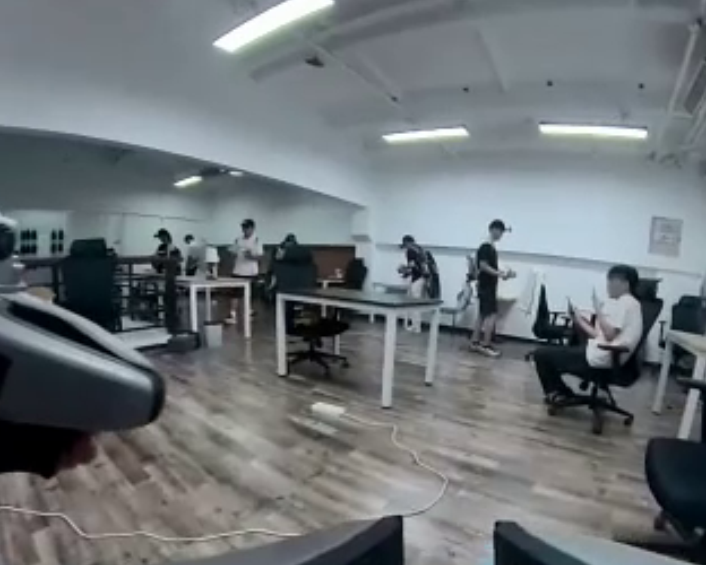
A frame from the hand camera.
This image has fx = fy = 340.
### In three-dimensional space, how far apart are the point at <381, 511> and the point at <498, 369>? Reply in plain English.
The estimated distance from the point at <498, 369> to the point at <381, 511> is 2.56 meters.

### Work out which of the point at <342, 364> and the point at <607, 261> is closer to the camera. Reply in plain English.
In the comparison between the point at <342, 364> and the point at <607, 261>, the closer to the camera is the point at <342, 364>.

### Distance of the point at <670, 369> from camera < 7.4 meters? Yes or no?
Yes.

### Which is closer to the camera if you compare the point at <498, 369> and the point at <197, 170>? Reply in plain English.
Looking at the point at <498, 369> and the point at <197, 170>, the camera sits closer to the point at <498, 369>.

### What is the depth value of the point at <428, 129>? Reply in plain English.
The scene depth at the point at <428, 129> is 4.32 meters.

